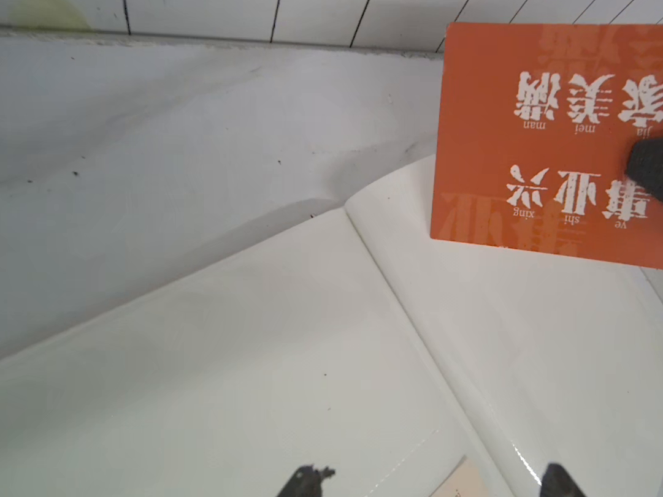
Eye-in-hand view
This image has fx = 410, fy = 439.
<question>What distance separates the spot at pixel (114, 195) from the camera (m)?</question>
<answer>It's roughly 0.205 m from the lens.</answer>
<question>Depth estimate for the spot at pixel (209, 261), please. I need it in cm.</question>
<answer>That's 20.5 cm.</answer>
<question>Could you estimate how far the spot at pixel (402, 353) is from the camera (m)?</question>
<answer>The camera is 0.208 m from the spot at pixel (402, 353).</answer>
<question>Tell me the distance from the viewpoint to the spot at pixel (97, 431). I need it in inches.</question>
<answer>Maybe 6.7 in.</answer>
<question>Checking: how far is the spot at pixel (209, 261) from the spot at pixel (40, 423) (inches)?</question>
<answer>approx 3.1 in</answer>
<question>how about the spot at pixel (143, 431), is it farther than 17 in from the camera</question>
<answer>No.</answer>
